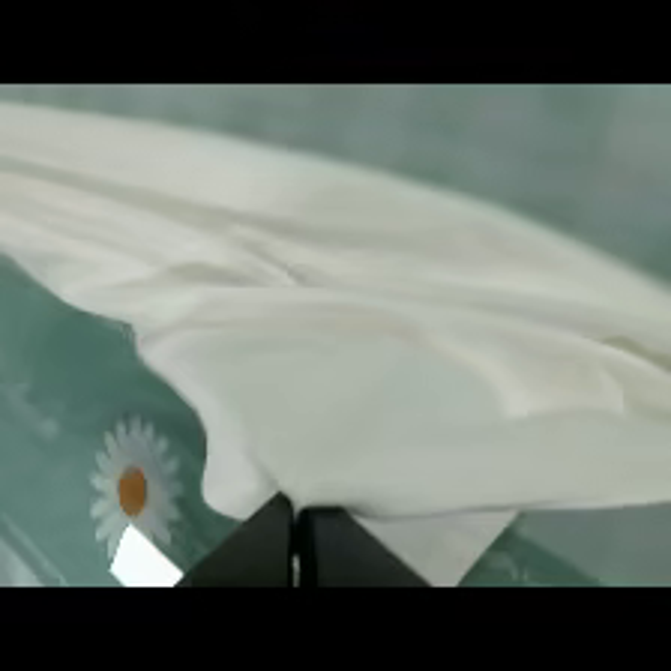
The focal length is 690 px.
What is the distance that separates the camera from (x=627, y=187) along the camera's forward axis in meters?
0.325

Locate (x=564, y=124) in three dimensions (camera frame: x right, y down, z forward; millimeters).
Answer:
(133, -121, 336)

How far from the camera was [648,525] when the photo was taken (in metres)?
0.330

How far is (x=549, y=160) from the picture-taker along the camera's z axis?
34.3 centimetres

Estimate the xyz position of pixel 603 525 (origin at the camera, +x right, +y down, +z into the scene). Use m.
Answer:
(0.155, 0.076, 0.343)

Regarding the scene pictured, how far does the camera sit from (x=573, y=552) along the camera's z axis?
351 millimetres

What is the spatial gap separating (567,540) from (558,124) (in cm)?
20.9

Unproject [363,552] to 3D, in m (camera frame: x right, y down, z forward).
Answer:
(0.016, 0.039, 0.147)

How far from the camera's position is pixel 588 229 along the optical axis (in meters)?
0.339

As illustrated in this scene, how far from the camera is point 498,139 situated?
35.7 cm

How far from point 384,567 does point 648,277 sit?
25.7 centimetres

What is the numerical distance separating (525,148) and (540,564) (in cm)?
21.6

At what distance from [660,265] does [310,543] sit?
0.813 ft

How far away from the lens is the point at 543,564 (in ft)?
1.183

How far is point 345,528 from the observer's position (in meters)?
0.161

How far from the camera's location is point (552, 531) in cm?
35.8
